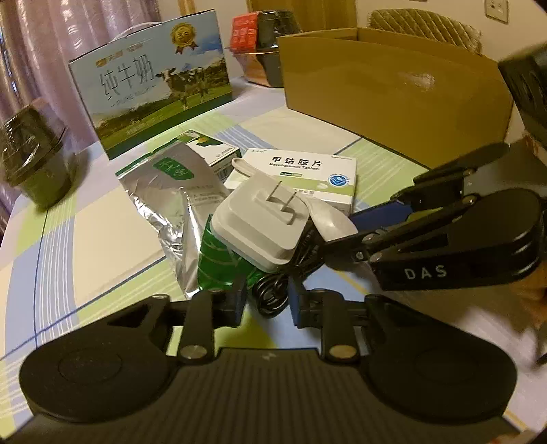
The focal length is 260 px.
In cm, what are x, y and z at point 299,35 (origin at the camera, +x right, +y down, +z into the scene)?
(5.0, -29.5, 33.4)

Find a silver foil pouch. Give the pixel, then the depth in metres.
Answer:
(170,191), 0.192 metres

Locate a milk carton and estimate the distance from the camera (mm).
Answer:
[150,92], 367 mm

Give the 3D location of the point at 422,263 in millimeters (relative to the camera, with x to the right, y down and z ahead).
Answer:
(65, 19, 93)

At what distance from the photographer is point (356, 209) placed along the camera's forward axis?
0.227 metres

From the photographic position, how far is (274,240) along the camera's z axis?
0.543ft

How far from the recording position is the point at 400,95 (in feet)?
0.745

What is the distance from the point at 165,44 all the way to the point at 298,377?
0.470 m

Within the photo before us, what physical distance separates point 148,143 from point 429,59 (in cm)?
42.9

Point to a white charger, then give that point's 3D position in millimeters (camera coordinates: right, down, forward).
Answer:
(259,222), at (-6, 3, 169)

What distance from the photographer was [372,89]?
25.3 cm

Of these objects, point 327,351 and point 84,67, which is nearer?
point 327,351

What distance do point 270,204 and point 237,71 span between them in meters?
0.588

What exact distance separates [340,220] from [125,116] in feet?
1.272

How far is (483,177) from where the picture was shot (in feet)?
0.369

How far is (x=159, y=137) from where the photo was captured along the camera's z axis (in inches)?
16.03

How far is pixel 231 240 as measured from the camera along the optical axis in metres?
0.167

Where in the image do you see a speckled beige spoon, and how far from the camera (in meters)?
[328,218], 0.188 meters

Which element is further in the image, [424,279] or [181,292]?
[181,292]

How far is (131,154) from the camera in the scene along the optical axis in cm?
38.2

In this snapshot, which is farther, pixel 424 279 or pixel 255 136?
pixel 255 136

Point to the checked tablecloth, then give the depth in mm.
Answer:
[103,239], 246 mm

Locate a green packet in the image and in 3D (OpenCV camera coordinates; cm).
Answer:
(219, 259), at (-3.5, 2.9, 17.6)
